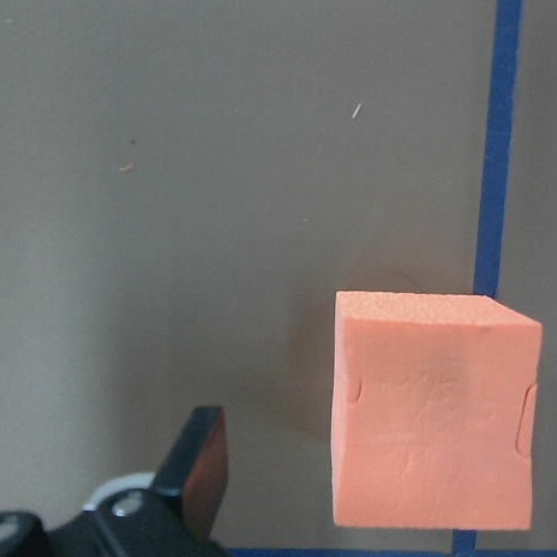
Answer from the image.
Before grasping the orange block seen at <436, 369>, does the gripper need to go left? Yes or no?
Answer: No.
